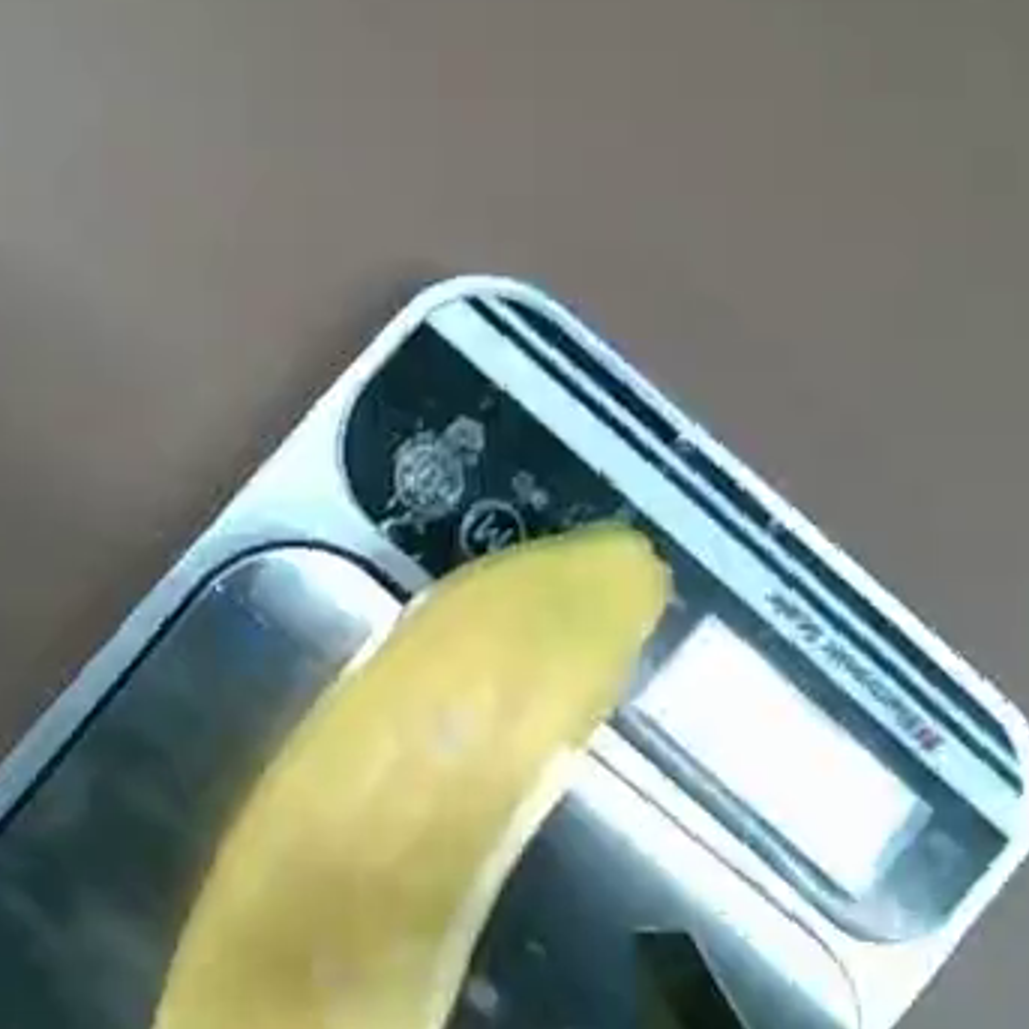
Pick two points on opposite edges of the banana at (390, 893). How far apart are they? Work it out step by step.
Actual size ≈ 3.7 cm
Opposite edges: (230, 832), (479, 927)
Size in pixels = √((479 - 230)² + (927 - 832)²) = 267 px
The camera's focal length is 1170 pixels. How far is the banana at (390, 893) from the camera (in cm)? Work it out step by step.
Depth = focal length · actual size / size in pixels = 1170 · 3.7 / 267 = 16.2 cm
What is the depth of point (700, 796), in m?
0.198
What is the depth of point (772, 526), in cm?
20.0
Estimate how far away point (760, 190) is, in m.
0.225
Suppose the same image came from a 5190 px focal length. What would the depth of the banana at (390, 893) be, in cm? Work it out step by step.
Depth = focal length · actual size / size in pixels = 5190 · 3.7 / 267 = 71.9 cm
